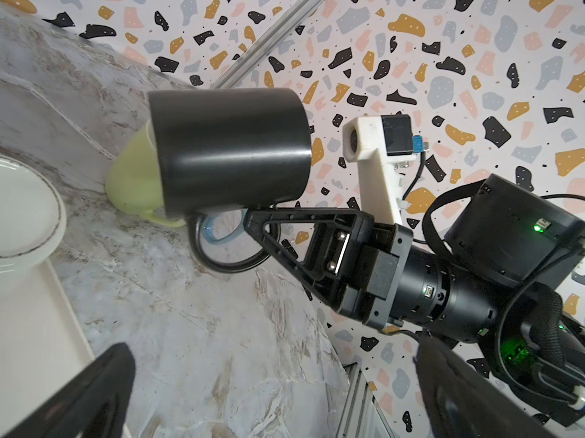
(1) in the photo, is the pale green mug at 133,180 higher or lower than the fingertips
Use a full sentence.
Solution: The pale green mug at 133,180 is higher in the photo.
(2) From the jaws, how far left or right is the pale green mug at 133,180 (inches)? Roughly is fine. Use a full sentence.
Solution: The lateral shift required before the jaws line up with the pale green mug at 133,180 is 6 inches left.
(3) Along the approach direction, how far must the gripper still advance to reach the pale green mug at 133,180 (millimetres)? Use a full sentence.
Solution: Along the gripper's pointing direction, the pale green mug at 133,180 lies ahead of the fingertips by 220 millimetres.
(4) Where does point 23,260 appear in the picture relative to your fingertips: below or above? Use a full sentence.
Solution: Point 23,260 appears above the fingertips in the picture.
